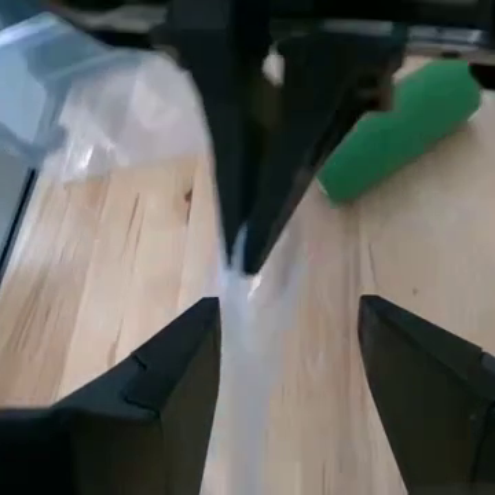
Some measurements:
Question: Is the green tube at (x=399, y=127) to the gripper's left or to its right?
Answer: Right

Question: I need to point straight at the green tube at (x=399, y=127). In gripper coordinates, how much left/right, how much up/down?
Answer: Right 0.081m / up 0.028m

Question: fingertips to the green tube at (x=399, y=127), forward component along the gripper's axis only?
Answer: Approx. 0.182m

